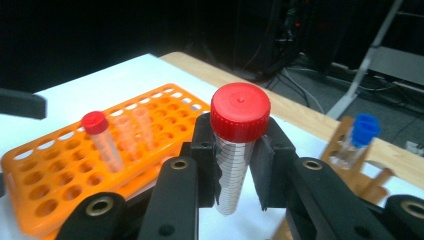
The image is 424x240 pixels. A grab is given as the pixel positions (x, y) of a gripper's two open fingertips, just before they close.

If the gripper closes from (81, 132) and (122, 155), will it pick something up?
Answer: Yes

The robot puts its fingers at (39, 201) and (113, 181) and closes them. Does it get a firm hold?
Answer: No

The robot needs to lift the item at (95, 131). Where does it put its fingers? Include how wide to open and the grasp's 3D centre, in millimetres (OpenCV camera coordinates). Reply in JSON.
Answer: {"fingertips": [[78, 151], [125, 133]], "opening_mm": 42, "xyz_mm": [-103, 21, 204]}

